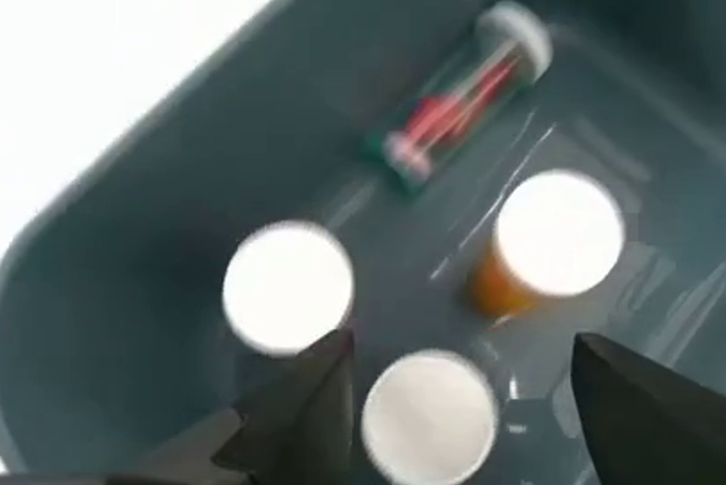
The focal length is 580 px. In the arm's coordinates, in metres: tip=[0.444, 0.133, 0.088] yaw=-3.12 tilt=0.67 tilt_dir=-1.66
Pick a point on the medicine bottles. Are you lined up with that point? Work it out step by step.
Medicine bottles: at (431, 419)
Spot straight below the gripper: (463, 359)
Gap right in the image ≈ -0.006 m
Gap up in the image ≈ -0.012 m
Image right, in the arm's axes = (cos(yaw), sin(yaw)) = (cos(-3.12), sin(-3.12)) = (-1.000, -0.022)
Image up, in the arm's axes = (-sin(yaw), cos(yaw)) = (0.022, -1.000)
Move = gap right × image right + gap up × image up = -0.006 × (-1.000, -0.022) + (-0.012) × (0.022, -1.000) = (0.006, 0.012) m
Target = tip + move = (0.444, 0.133) + (0.006, 0.012) = (0.450, 0.145) m
Distance to move = √(0.006² + 0.012²) = 0.013 m
Lined up (within 0.02 m)? 0.013 < 0.02, so yes
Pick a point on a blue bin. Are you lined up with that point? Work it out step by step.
Blue bin: at (88, 249)
Spot straight below the gripper: (463, 359)
Gap right in the image ≈ -0.073 m
Gap up in the image ≈ 0.020 m
Image right, in the arm's axes = (cos(yaw), sin(yaw)) = (cos(-3.12), sin(-3.12)) = (-1.000, -0.022)
Image up, in the arm's axes = (-sin(yaw), cos(yaw)) = (0.022, -1.000)
Move = gap right × image right + gap up × image up = -0.073 × (-1.000, -0.022) + 0.020 × (0.022, -1.000) = (0.073, -0.018) m
Target = tip + move = (0.444, 0.133) + (0.073, -0.018) = (0.517, 0.115) m
Distance to move = √(0.073² + (-0.018)²) = 0.075 m
Lined up (within 0.02 m)? 0.075 ≥ 0.02, so no
